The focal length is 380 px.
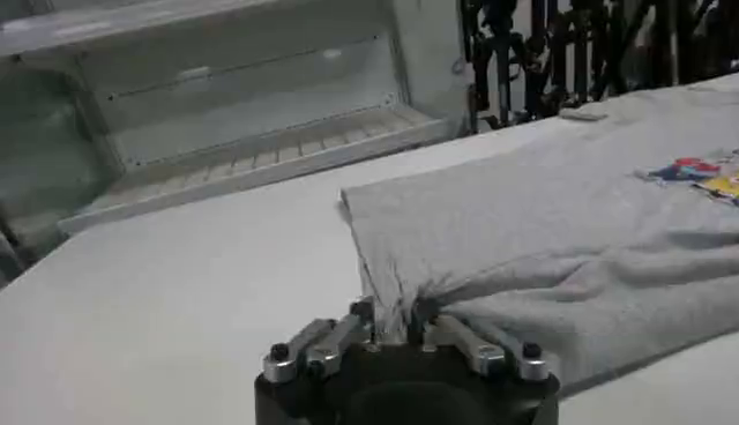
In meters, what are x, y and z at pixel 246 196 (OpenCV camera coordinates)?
(-0.173, -0.029, 0.531)

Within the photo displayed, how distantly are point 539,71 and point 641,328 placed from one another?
89.4 centimetres

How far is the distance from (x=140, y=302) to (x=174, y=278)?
35 millimetres

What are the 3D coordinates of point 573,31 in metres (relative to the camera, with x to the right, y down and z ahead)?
(0.567, -0.520, 1.058)

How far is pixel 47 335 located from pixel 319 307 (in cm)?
23.4

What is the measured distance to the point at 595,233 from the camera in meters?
0.28

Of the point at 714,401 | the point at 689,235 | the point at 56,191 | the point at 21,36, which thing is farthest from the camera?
the point at 56,191

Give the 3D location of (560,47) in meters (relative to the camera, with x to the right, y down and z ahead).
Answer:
(0.527, -0.470, 1.049)

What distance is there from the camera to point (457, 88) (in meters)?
0.84

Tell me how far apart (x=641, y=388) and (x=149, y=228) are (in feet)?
1.74

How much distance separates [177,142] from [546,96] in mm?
1104

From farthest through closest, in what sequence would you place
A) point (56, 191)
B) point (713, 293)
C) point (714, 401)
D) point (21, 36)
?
point (56, 191), point (21, 36), point (713, 293), point (714, 401)

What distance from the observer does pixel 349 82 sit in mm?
1206

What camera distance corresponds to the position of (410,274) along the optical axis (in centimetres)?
28.1

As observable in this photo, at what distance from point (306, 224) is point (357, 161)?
21.14 inches

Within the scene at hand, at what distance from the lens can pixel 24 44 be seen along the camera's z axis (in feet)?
2.37

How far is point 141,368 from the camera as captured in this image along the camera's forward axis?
25.3cm

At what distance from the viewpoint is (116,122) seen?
110.7cm

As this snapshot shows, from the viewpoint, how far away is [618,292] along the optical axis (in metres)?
0.23

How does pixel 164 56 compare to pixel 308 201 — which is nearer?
pixel 308 201

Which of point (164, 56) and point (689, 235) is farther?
point (164, 56)

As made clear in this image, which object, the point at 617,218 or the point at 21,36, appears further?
the point at 21,36

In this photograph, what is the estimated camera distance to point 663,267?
0.762ft
